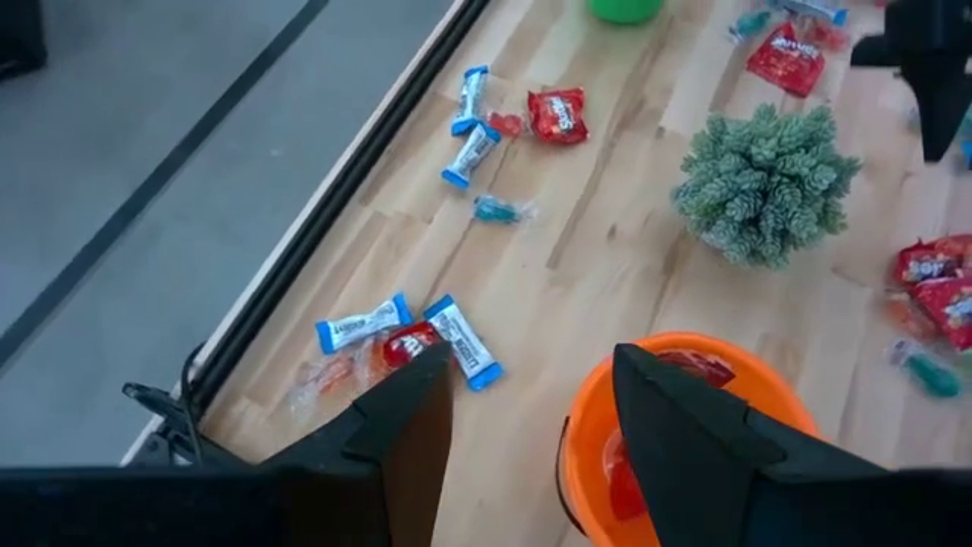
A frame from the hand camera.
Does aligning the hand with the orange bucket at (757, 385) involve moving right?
Yes
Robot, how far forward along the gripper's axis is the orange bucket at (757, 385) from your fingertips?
0.203 m
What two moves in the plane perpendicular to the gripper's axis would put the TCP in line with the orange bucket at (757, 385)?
Right 0.177 m, down 0.133 m
